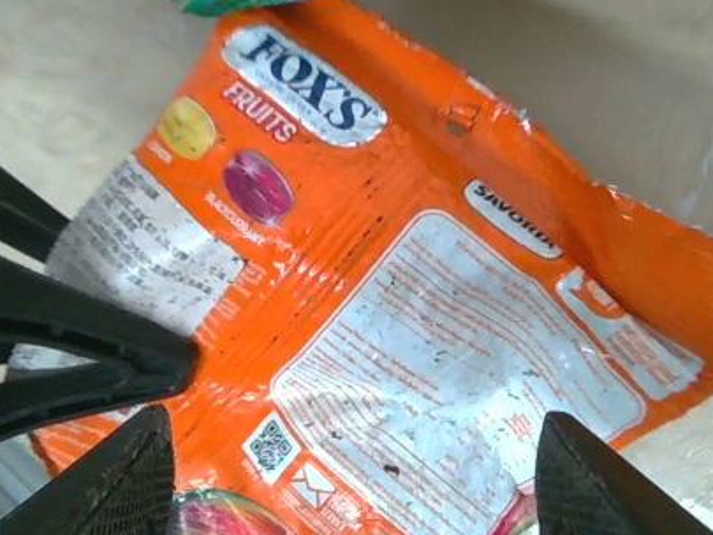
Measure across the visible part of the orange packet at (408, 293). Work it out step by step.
Physical size: about 11.0 cm
Edge pixels: (230, 532), (533, 127)
Size in the image = sqrt((533 - 230)^2 + (532 - 127)^2) = 506 px
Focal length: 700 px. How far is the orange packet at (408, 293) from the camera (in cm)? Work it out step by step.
Distance from the camera = focal length * physical size / size in the image = 700 * 11.0 / 506 = 15.2 cm
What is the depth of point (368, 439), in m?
0.148
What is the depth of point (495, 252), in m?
0.137
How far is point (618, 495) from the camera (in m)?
0.072
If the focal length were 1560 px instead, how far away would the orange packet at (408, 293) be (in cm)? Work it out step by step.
Distance from the camera = focal length * physical size / size in the image = 1560 * 11.0 / 506 = 33.9 cm
